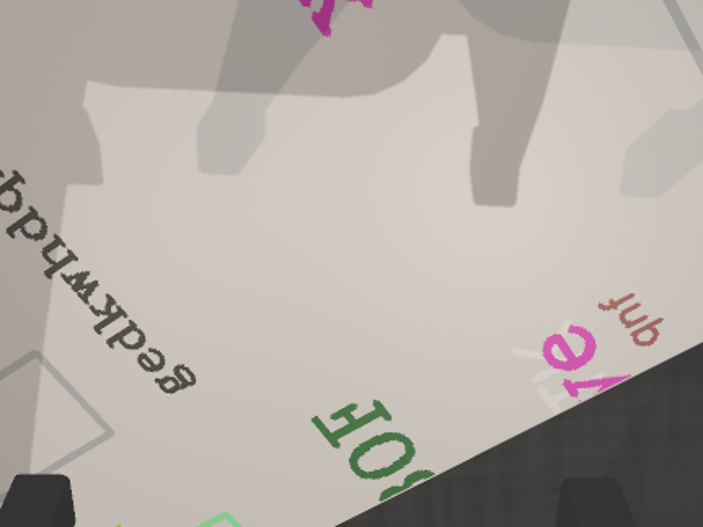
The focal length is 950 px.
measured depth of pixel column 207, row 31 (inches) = 6.2
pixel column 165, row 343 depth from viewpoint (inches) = 7.2
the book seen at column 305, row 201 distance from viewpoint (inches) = 6.7
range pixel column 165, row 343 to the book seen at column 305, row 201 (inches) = 1.6
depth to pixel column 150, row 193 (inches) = 6.7
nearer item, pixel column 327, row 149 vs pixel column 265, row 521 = pixel column 327, row 149
